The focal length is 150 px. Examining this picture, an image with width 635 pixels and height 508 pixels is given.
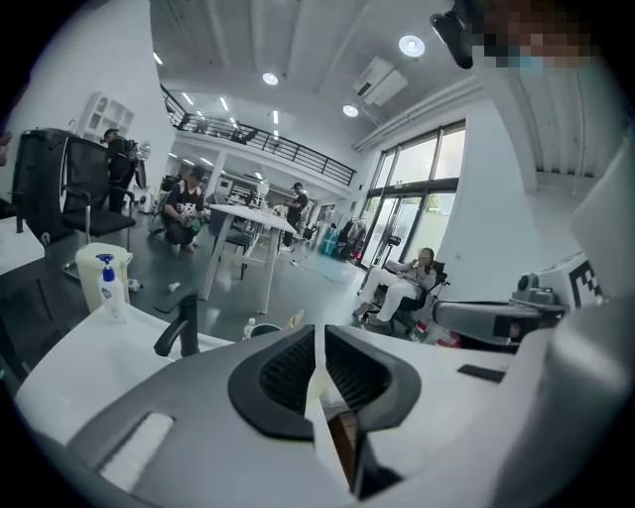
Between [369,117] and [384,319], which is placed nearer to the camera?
[384,319]

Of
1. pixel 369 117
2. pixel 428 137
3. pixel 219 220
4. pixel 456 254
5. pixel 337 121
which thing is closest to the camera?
pixel 219 220

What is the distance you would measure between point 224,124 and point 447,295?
8101 mm

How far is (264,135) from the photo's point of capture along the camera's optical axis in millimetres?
4753

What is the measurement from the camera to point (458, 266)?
1729 mm

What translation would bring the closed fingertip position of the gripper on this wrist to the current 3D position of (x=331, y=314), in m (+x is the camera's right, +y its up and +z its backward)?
(0.131, -0.615, -1.436)

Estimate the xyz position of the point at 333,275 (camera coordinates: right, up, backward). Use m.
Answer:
(0.286, -0.445, -2.853)

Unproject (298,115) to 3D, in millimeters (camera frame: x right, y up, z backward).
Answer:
(-782, 5141, -4448)

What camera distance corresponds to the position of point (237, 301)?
3.783 feet

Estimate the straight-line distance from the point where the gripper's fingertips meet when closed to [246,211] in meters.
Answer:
1.223

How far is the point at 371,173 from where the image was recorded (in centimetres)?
478.1

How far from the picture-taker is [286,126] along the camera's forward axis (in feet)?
15.358

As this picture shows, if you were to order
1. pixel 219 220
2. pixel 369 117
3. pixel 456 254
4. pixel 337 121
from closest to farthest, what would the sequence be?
pixel 219 220, pixel 456 254, pixel 369 117, pixel 337 121

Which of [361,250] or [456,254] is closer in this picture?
[456,254]

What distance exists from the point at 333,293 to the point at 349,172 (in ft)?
17.511

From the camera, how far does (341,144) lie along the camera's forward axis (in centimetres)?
515.0

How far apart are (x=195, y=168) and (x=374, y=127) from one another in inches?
237.75

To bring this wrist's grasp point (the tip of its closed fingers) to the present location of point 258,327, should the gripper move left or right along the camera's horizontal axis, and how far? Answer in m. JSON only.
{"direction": "left", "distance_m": 0.132}

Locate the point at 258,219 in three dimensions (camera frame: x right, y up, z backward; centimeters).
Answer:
(-39.3, 21.2, -92.4)

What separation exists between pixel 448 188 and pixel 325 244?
3517 mm

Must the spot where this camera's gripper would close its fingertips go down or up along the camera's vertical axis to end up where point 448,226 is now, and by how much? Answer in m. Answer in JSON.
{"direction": "up", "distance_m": 0.475}

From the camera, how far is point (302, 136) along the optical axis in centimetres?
487.2

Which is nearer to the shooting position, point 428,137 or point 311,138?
point 428,137

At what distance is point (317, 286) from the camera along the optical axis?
211.3 cm

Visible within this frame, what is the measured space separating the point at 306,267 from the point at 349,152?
524.0 cm

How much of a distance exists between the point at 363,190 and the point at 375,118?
8.243 ft

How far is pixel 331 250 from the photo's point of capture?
184.48 inches
